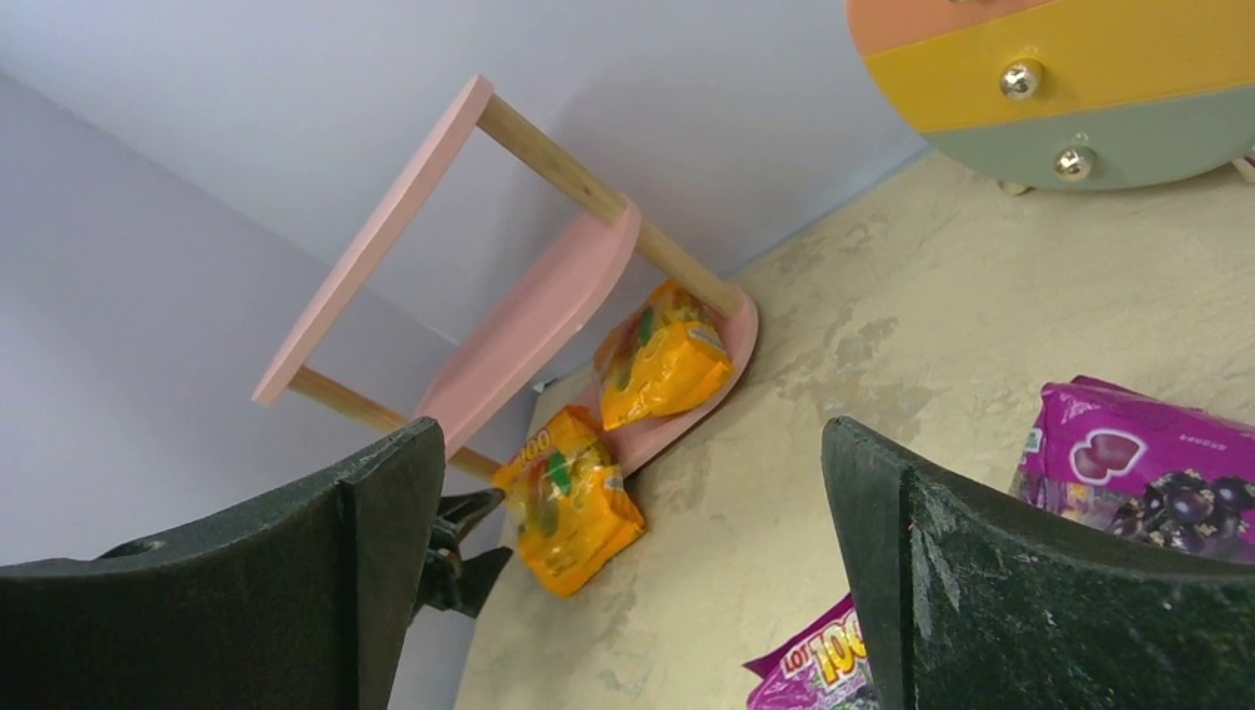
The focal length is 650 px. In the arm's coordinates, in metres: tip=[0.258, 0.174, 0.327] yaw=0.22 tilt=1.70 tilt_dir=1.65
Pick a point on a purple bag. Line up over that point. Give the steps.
Purple bag: at (1135, 465)
Spot straight below the gripper: below the image
Error right in the image ≈ 0.071 m
Error up in the image ≈ 0.078 m
Image right, in the arm's axes = (cos(yaw), sin(yaw)) = (cos(0.22), sin(0.22)) = (0.976, 0.218)
Image up, in the arm's axes = (-sin(yaw), cos(yaw)) = (-0.218, 0.976)
Move = error right * image right + error up * image up = 0.071 * (0.976, 0.218) + 0.078 * (-0.218, 0.976) = (0.052, 0.092) m
Target = tip + move = (0.258, 0.174) + (0.052, 0.092) = (0.310, 0.266) m
Distance to move = sqrt(0.052^2 + 0.092^2) = 0.106 m
Already lined up (within 0.02 m)? 0.106 >= 0.02, so no
